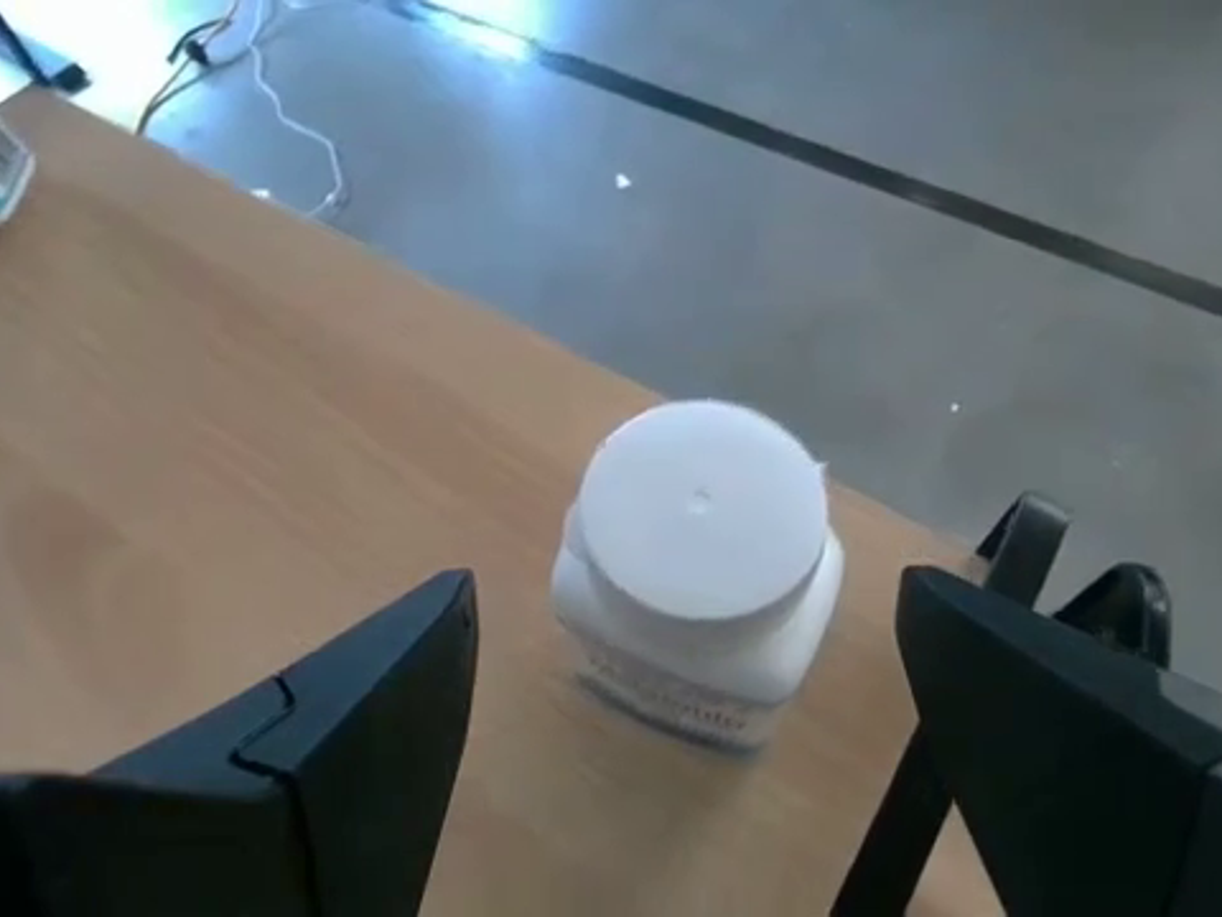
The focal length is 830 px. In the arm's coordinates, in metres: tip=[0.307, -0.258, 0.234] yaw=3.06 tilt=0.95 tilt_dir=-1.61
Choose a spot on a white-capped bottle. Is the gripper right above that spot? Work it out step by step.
White-capped bottle: at (698, 571)
Spot straight below the gripper: (699, 649)
Offset right in the image ≈ 0.000 m
Offset up in the image ≈ 0.008 m
Image right, in the arm's axes = (cos(yaw), sin(yaw)) = (cos(3.06), sin(3.06)) = (-0.997, 0.082)
Image up, in the arm's axes = (-sin(yaw), cos(yaw)) = (-0.082, -0.997)
Move = offset right * image right + offset up * image up = 0.000 * (-0.997, 0.082) + 0.008 * (-0.082, -0.997) = (-0.001, -0.008) m
Target = tip + move = (0.307, -0.258) + (-0.001, -0.008) = (0.306, -0.266) m
Distance to move = sqrt((-0.001)^2 + (-0.008)^2) = 0.008 m
Lined up (within 0.02 m)? 0.008 < 0.02, so yes
